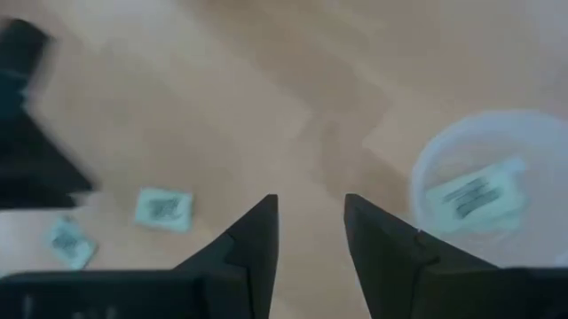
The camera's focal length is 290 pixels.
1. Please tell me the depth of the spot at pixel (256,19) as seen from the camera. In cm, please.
27.6 cm
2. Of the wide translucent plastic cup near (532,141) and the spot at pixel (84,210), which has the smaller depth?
The wide translucent plastic cup near (532,141)
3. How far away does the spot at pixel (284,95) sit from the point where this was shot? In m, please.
0.258 m
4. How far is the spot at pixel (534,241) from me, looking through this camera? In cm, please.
20.0 cm
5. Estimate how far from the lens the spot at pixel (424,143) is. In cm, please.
22.8 cm
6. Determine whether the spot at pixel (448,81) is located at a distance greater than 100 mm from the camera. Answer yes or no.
Yes
